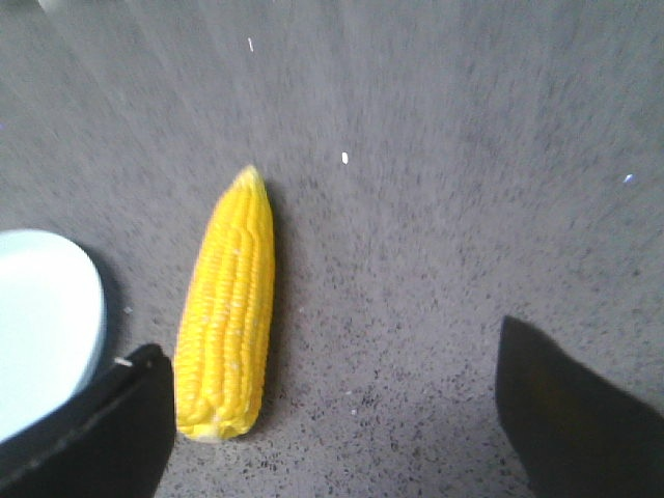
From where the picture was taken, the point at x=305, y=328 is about 31 cm away.
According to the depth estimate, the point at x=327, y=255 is 34 cm from the camera.
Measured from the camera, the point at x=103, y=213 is 40 cm away.
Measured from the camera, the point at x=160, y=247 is 37 cm away.
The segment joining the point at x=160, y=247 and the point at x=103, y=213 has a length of 7 cm.
